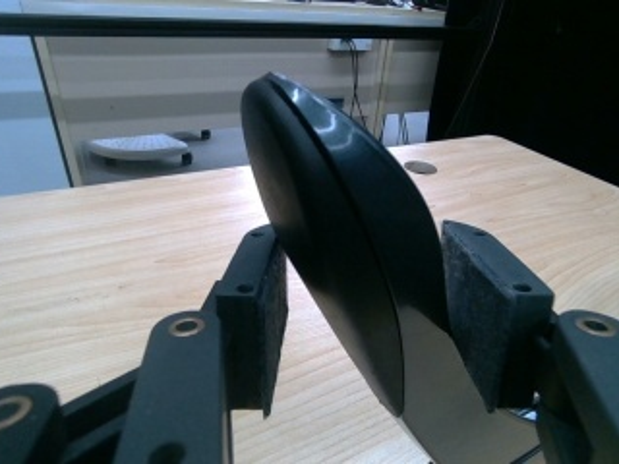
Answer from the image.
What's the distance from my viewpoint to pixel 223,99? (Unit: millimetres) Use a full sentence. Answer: Relative to the camera, pixel 223,99 sits at a depth of 1524 mm.
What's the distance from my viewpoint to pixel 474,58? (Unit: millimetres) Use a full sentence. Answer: Relative to the camera, pixel 474,58 sits at a depth of 1406 mm.
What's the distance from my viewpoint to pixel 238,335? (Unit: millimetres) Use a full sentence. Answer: Relative to the camera, pixel 238,335 sits at a depth of 75 mm.
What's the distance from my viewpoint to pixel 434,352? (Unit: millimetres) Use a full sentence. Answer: Relative to the camera, pixel 434,352 sits at a depth of 87 mm.
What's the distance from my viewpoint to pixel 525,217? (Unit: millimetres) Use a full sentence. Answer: Relative to the camera, pixel 525,217 sits at a depth of 504 mm.
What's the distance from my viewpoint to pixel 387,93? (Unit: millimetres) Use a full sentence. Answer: Relative to the camera, pixel 387,93 sits at a depth of 1725 mm.
